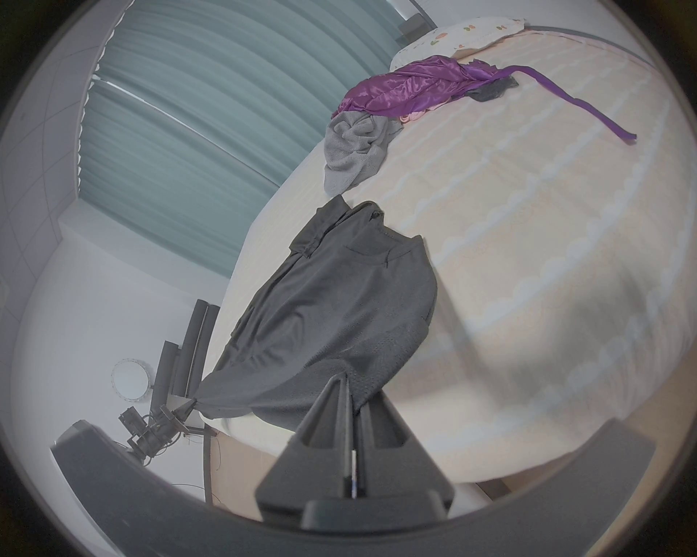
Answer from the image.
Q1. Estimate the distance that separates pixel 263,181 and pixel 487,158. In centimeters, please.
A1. 179.5 cm

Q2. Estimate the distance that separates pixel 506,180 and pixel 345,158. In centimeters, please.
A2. 29.1 cm

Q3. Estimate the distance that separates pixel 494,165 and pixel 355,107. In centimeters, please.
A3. 33.7 cm

